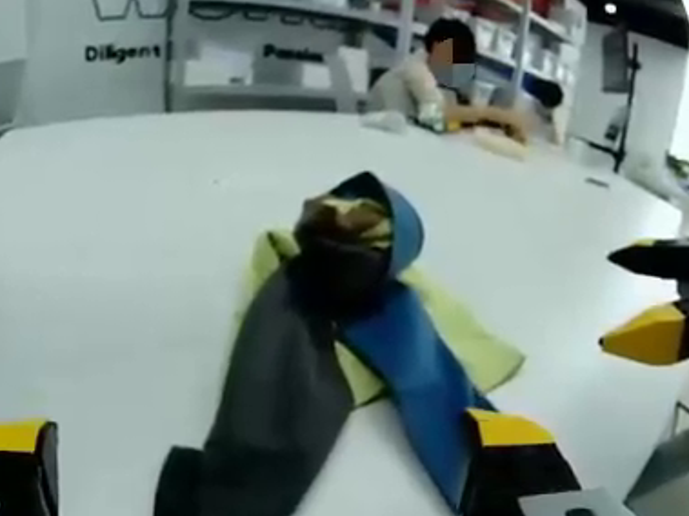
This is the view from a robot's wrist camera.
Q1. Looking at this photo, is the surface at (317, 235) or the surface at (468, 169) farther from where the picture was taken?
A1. Farther: the surface at (468, 169)

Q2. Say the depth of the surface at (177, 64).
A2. Looks like 1708 millimetres.

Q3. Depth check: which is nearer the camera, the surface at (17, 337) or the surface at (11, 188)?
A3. The surface at (17, 337) is the nearer one.

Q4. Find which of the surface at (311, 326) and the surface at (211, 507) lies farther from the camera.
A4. Looks like the surface at (311, 326).

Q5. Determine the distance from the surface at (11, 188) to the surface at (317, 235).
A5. Around 502 millimetres.

